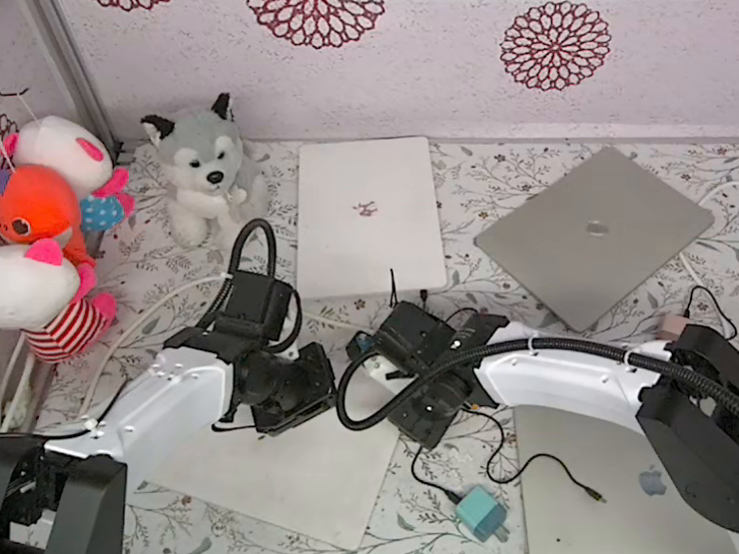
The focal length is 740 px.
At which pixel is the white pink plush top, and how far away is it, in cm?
(63, 144), 95.2 cm
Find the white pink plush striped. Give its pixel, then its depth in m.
(39, 289), 0.821 m
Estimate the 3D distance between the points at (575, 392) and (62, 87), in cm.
93.0
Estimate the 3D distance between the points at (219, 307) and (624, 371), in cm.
40.0
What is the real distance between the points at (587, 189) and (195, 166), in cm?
59.9
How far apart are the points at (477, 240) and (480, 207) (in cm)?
6.9
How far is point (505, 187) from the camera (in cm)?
118.4
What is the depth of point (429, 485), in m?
0.872
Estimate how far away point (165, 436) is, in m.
0.549
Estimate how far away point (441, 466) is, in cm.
89.4
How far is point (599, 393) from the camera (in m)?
0.576
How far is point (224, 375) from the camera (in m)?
0.623
